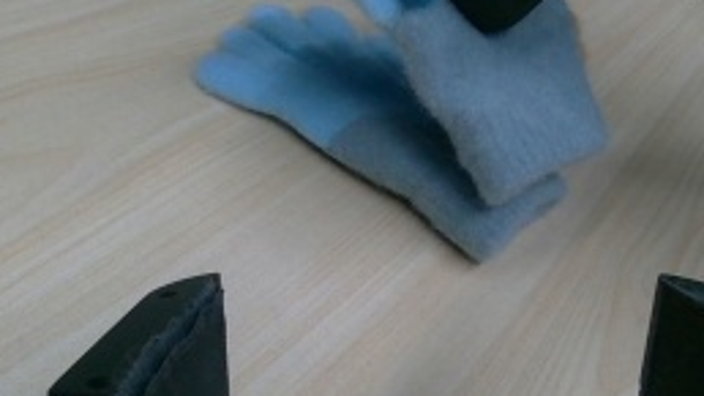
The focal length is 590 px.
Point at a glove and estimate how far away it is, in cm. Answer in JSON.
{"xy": [306, 72], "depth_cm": 21.3}
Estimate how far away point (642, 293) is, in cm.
21.3
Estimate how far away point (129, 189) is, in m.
0.174
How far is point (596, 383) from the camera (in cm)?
18.2
